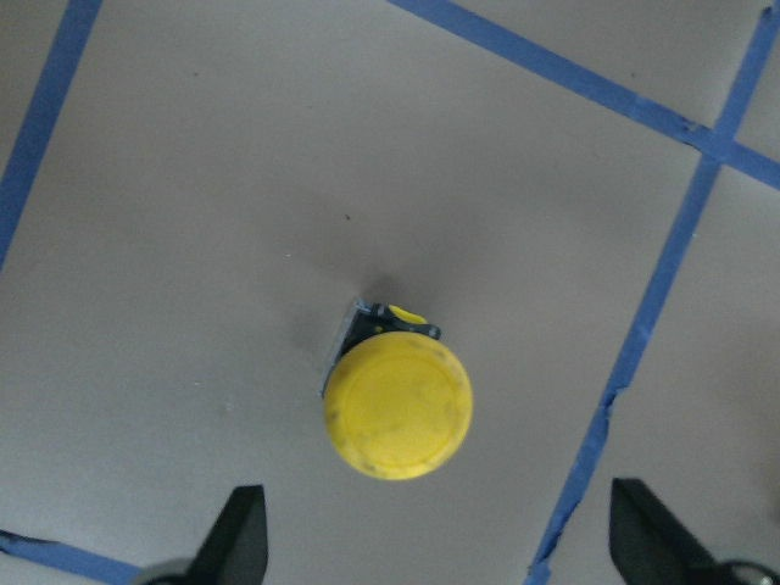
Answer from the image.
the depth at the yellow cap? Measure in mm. 150 mm
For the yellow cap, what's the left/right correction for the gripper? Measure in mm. left: 10 mm
